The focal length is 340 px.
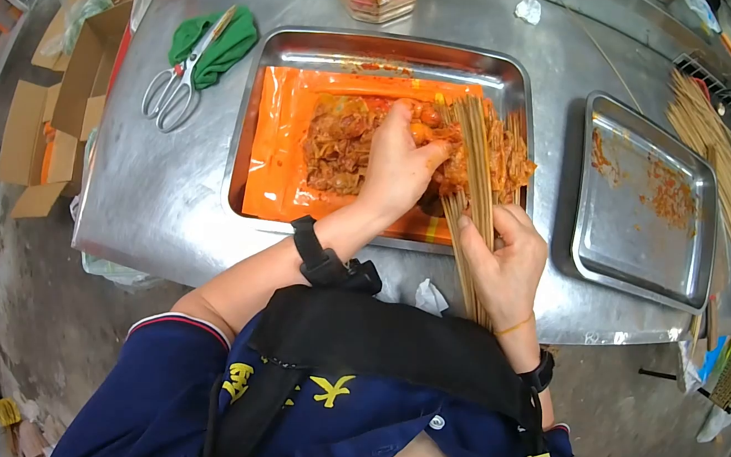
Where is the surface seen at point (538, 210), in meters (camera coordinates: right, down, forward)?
(0.248, -0.023, 0.446)

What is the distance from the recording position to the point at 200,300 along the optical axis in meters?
0.285

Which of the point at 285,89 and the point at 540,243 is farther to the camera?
the point at 285,89

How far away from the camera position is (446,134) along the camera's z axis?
0.315 meters

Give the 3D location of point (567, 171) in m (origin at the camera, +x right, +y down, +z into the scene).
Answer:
(0.314, -0.083, 0.457)

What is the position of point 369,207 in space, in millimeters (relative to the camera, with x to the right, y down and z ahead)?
(4, -18, 295)

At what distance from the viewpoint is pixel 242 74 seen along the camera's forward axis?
46.2cm

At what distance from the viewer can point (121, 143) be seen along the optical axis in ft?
1.471

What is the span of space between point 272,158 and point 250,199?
0.064 m

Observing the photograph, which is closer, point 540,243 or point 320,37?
point 540,243

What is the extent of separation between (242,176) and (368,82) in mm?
218

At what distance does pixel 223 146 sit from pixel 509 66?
43.7 cm

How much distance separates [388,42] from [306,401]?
45.8 centimetres

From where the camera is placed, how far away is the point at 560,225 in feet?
1.466

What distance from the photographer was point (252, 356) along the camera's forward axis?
0.199 m

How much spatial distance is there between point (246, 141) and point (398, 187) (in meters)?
0.246

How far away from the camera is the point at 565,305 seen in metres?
0.422

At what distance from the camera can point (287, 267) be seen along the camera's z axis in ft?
0.969

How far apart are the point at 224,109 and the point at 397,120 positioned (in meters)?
0.294

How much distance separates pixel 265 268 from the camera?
0.298 metres

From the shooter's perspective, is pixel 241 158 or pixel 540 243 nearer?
pixel 540 243
